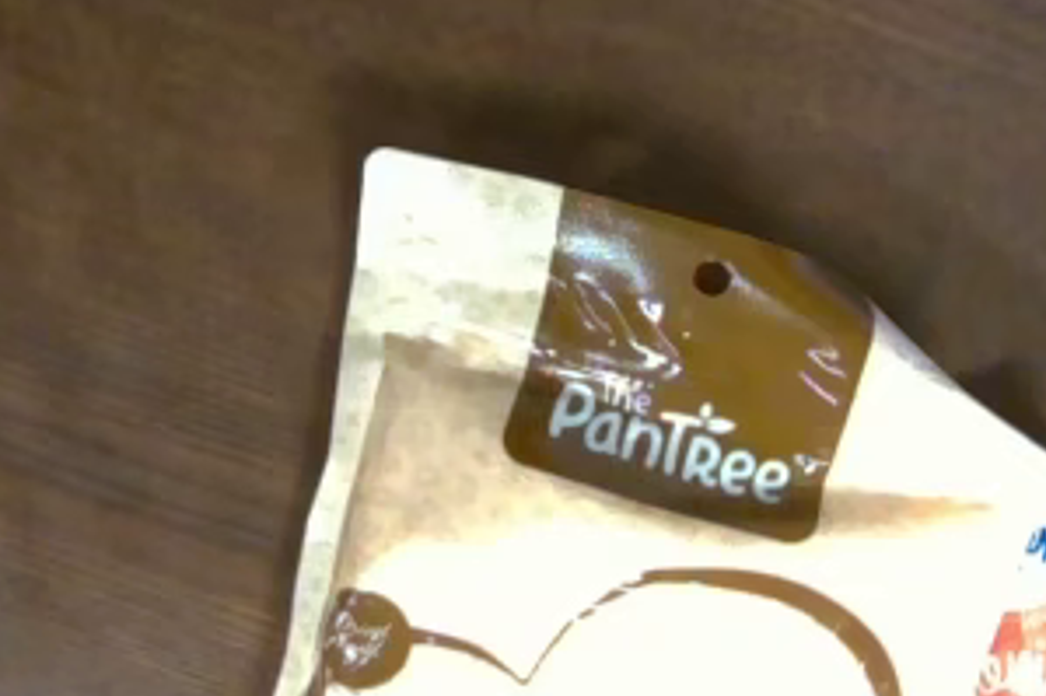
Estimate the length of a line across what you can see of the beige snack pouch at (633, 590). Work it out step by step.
Physical size ≈ 15.1 cm
Endpoints: (308, 525), (980, 660)
Apparent size = √((980 − 308)² + (660 − 525)²) = 685 px
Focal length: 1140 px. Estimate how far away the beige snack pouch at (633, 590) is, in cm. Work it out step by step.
Depth = focal length × physical size ÷ apparent size = 1140 × 15.1 ÷ 685 = 25.1 cm
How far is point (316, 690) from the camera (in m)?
0.264
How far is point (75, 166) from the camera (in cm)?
27.6
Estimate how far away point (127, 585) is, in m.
0.273
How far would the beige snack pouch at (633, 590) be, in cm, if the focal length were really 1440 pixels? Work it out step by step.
Depth = focal length × physical size ÷ apparent size = 1440 × 15.1 ÷ 685 = 31.7 cm
